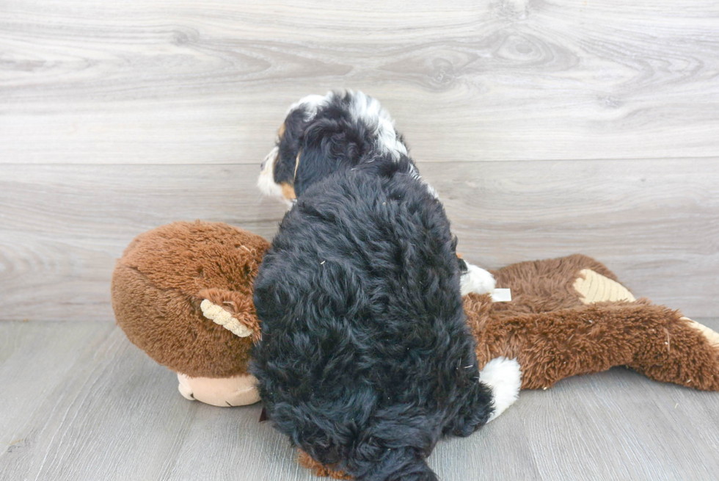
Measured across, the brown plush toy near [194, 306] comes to 18 cm.
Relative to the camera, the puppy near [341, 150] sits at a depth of 71 cm.
